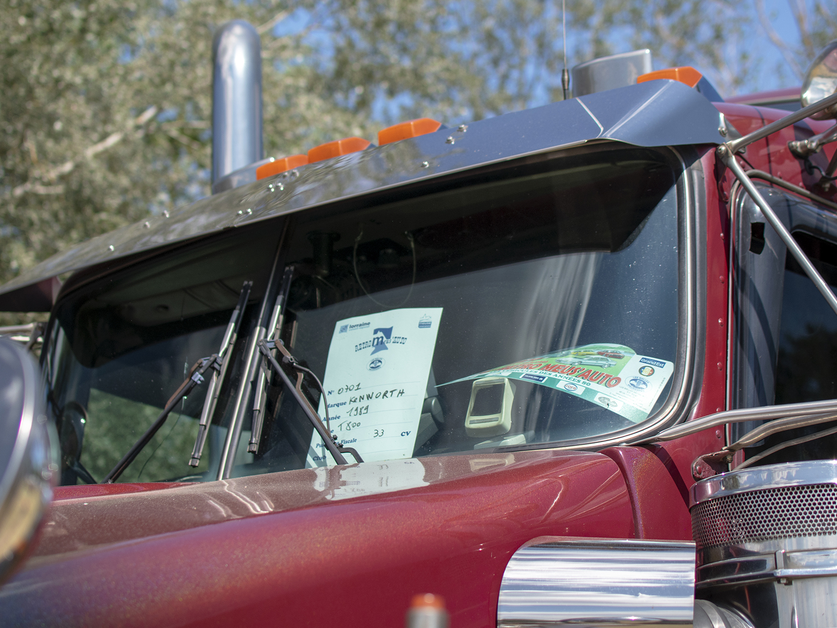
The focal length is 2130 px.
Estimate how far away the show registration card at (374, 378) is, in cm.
366.9
